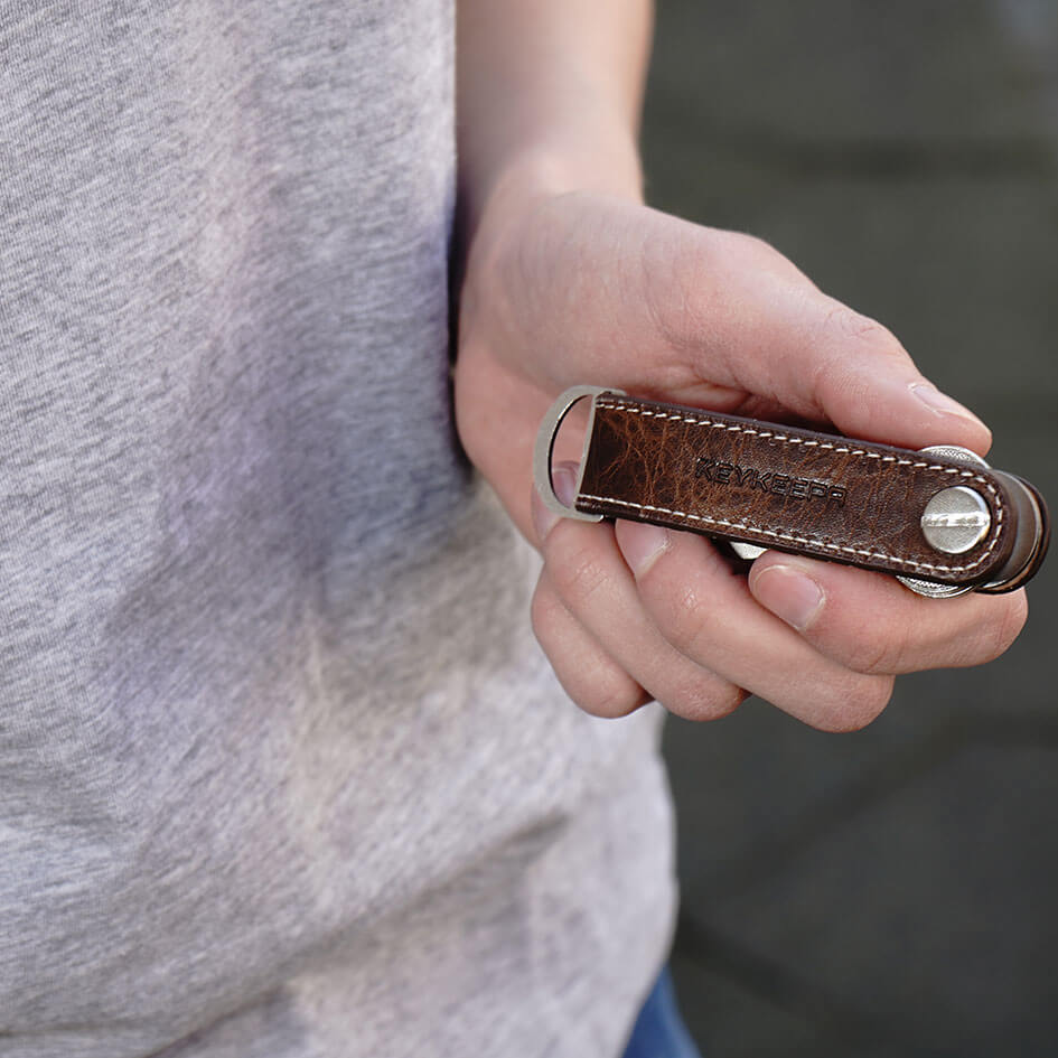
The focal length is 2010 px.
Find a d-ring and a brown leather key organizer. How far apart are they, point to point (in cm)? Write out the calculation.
D-ring: pixel (552, 438), depth ~ 38.8 cm
Brown leather key organizer: pixel (804, 493), depth ~ 36.4 cm
Difference in the image plane ~ 4.9 cm
Depth difference = 38.8 - 36.4 = 2.4 cm
Total distance = sqrt(difference in the image plane**2 + depth difference**2) = sqrt(4.9**2 + 2.4**2) = 5.5 cm
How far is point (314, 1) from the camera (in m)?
0.366
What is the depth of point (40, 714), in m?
0.348
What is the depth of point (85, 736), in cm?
35.3
